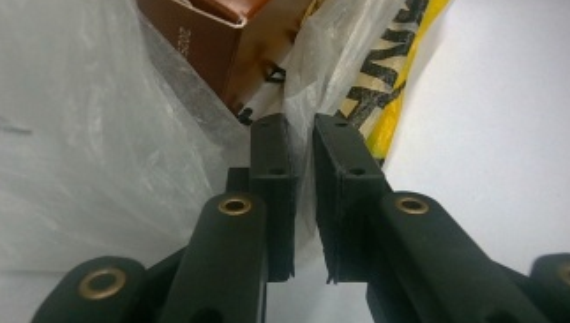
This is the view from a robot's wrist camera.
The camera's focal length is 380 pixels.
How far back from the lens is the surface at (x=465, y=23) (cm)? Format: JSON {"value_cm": 20.9}
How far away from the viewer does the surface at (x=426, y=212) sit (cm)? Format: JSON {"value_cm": 7.4}
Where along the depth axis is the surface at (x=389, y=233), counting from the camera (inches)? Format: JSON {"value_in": 2.8}
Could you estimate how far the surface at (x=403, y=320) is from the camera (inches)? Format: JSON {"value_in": 2.6}
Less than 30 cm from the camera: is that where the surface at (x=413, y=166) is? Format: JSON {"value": true}
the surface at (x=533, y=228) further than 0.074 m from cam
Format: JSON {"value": true}
